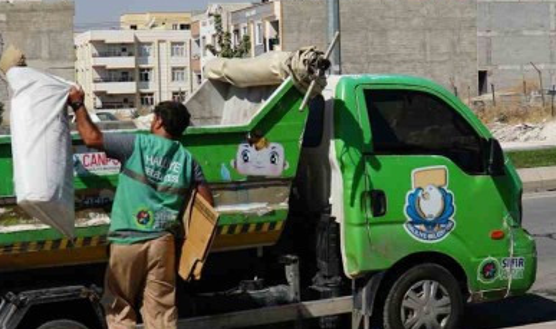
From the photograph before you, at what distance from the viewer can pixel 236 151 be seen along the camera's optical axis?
7.62m

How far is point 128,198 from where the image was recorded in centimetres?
668

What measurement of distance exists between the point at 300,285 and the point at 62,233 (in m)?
2.06

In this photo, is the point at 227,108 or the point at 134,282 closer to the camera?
the point at 134,282

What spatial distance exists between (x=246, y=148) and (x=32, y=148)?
170 cm

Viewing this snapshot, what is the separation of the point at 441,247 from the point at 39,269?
2.99m

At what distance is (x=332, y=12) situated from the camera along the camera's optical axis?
16155 millimetres

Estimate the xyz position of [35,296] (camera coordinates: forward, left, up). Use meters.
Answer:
(7.09, 1.53, -0.83)

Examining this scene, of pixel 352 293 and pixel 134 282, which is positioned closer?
pixel 134 282

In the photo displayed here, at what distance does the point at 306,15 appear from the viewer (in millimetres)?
73818

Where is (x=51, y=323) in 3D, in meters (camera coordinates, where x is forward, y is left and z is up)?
(7.20, 1.45, -1.02)

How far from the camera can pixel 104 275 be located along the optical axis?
748 cm

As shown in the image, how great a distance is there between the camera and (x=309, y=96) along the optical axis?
25.3 ft

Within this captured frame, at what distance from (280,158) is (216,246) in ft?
2.46

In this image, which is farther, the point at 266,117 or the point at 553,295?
the point at 553,295

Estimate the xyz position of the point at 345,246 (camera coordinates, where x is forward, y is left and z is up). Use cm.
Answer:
(813, -49, -59)

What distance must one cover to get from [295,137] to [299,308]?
3.99 ft

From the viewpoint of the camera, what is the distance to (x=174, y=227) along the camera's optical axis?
6.75m

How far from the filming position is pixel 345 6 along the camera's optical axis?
74.7 meters

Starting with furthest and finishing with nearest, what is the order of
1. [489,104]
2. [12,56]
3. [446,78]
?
[446,78] > [489,104] > [12,56]

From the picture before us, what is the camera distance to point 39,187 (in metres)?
6.38

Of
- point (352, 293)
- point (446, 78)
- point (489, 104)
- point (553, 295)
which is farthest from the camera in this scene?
point (446, 78)

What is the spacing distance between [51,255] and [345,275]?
2.20m
